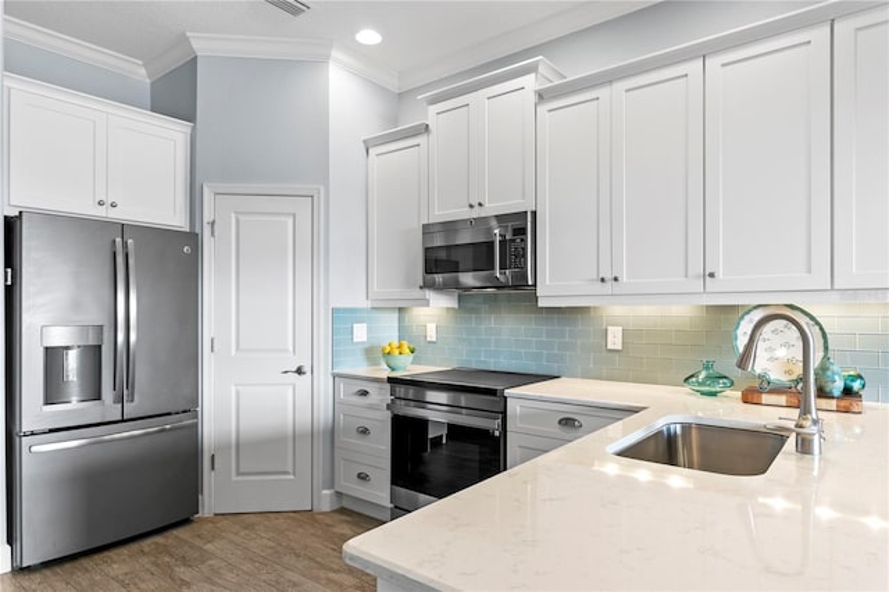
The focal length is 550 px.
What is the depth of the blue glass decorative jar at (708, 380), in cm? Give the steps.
Edges: (702, 361), (731, 388)
Real size ≈ 17.9 cm
Size in the image = √((731 - 702)² + (388 - 361)²) = 40 px
Distance from the camera = focal length × real size / size in the image = 550 × 17.9 / 40 = 246.1 cm
